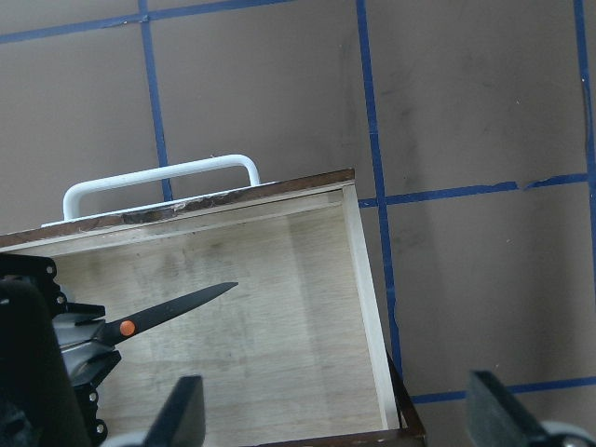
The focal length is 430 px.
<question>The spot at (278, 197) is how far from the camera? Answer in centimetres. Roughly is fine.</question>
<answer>Approx. 34 cm</answer>
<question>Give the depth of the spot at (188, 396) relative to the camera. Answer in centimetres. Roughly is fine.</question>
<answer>Approx. 13 cm</answer>
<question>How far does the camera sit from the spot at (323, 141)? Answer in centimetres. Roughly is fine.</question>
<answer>Approx. 49 cm</answer>
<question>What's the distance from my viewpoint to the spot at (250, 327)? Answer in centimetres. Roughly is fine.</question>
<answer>Approx. 39 cm</answer>
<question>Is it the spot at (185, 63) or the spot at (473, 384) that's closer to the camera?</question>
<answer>The spot at (473, 384)</answer>
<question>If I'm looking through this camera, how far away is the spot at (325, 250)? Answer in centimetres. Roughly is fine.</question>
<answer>Approx. 38 cm</answer>
